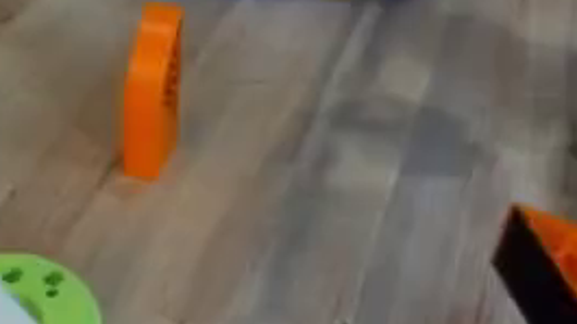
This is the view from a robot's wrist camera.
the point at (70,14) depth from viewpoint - 0.572 meters
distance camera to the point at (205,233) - 0.416 meters
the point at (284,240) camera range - 0.420 meters
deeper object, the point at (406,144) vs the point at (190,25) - the point at (190,25)
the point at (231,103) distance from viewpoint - 0.507 meters
